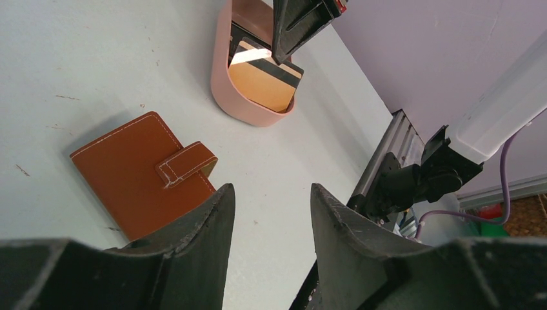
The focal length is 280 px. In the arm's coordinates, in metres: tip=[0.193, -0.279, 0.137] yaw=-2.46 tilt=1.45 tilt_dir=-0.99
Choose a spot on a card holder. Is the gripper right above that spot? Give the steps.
Card holder: at (145, 174)
Where the gripper would land: (177, 237)
Gap right in the picture: about -0.044 m
Gap up in the picture: about 0.035 m
Picture right, in the arm's axes = (cos(yaw), sin(yaw)) = (cos(-2.46), sin(-2.46)) = (-0.777, -0.630)
Picture up, in the arm's axes = (-sin(yaw), cos(yaw)) = (0.630, -0.777)
Move = gap right * picture right + gap up * picture up = -0.044 * (-0.777, -0.630) + 0.035 * (0.630, -0.777) = (0.056, 0.001) m
Target = tip + move = (0.193, -0.279) + (0.056, 0.001) = (0.249, -0.278) m
Distance to move = sqrt(0.056^2 + 0.001^2) = 0.056 m
Lined up (within 0.02 m)? 0.056 >= 0.02, so no
